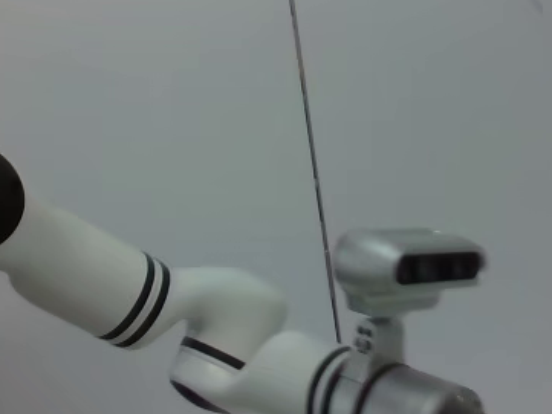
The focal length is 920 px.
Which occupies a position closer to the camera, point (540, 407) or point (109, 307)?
point (109, 307)

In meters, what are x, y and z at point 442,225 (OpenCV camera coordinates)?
(0.164, 0.018, 0.910)

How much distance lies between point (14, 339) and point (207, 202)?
0.216 m

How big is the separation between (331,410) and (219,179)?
38.2 cm

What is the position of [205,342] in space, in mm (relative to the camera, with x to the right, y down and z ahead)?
(-45, 87, 607)

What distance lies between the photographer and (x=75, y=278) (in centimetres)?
56.0

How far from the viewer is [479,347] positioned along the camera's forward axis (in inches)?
36.33

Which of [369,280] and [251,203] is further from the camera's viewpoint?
[251,203]

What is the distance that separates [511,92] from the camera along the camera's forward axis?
90.2 cm

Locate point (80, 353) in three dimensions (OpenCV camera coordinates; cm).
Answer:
(-18.2, 13.6, 88.6)

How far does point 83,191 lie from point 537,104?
449 mm

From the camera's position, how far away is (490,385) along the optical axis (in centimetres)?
92.6

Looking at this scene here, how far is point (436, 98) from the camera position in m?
0.898

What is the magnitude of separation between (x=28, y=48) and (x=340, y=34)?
293mm

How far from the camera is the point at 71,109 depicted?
872 millimetres

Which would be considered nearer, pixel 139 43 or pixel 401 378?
pixel 401 378

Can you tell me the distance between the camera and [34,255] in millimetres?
547

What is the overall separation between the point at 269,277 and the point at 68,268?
14.27 inches

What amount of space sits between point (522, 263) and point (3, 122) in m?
0.516

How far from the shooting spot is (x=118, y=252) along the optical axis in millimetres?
579

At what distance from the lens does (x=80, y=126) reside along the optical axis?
87.4 cm
